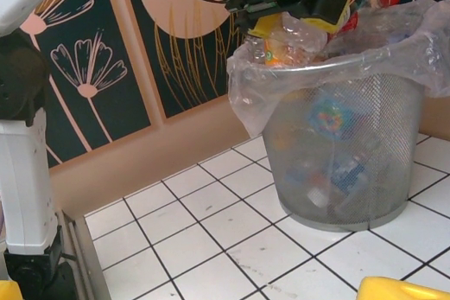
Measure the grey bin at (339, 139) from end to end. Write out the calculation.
Real size ≈ 20.7 cm
Opposite edges: (263, 137), (412, 161)
Size in the image = √((412 − 263)² + (161 − 137)²) = 151 px
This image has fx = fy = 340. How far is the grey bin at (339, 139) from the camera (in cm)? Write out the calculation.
Distance = focal length × real size ÷ size in the image = 340 × 20.7 ÷ 151 = 46.6 cm
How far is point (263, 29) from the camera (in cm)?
40.8
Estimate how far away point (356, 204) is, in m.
0.498
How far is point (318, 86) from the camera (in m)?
0.402
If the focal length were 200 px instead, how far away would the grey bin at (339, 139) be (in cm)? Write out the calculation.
Distance = focal length × real size ÷ size in the image = 200 × 20.7 ÷ 151 = 27.4 cm
